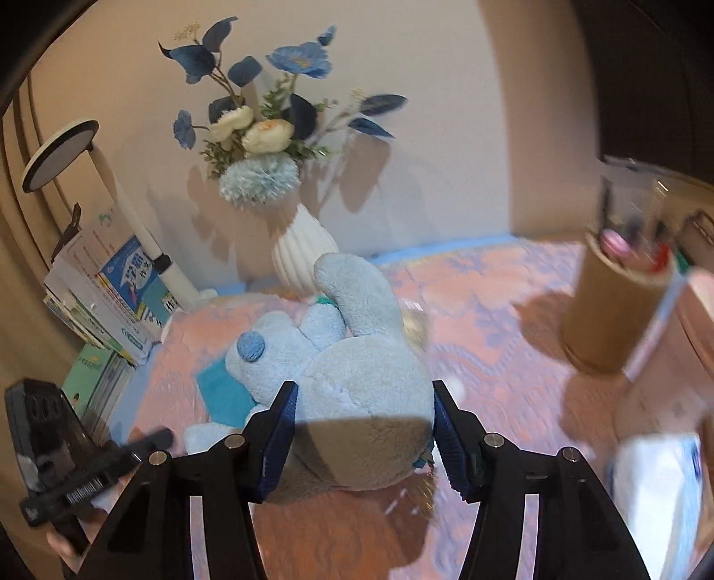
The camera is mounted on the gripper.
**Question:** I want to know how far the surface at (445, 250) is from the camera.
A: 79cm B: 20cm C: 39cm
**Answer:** C

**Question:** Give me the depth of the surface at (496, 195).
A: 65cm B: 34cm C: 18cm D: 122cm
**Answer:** B

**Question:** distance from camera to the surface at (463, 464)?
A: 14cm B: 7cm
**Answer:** B

